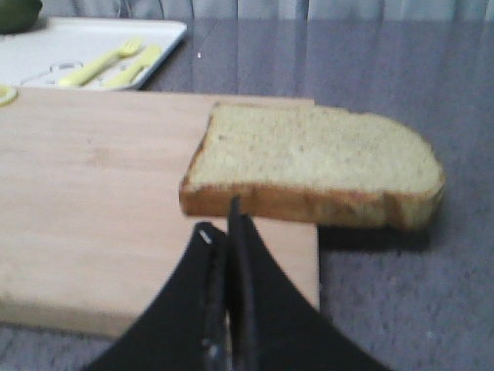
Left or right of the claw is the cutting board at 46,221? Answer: left
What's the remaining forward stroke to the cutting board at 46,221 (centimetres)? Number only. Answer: 12.7
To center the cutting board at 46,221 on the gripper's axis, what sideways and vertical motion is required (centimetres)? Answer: 9.5 to the left / 6.9 down
